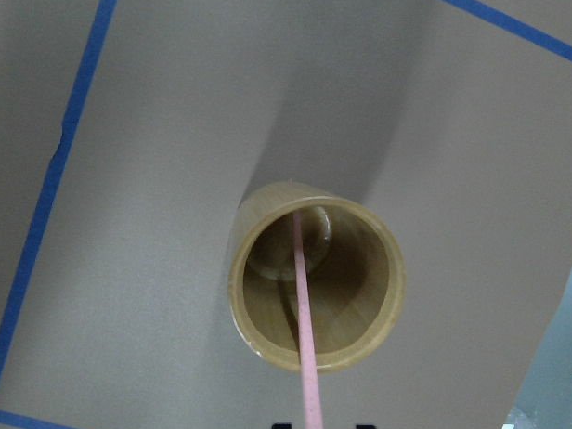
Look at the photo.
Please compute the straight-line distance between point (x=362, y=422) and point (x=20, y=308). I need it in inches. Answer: Looks like 10.7 in.
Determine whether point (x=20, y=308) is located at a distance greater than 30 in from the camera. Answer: Nope.
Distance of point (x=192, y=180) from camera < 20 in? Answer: Yep.
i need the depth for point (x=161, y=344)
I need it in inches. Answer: About 12.5 in from the camera.
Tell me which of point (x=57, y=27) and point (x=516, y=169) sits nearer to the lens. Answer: It's point (x=57, y=27).
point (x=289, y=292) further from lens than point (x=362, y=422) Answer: Nope.
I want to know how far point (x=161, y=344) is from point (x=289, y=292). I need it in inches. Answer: Looks like 4.2 in.
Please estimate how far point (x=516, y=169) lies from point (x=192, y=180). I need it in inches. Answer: The distance is about 9.7 in.
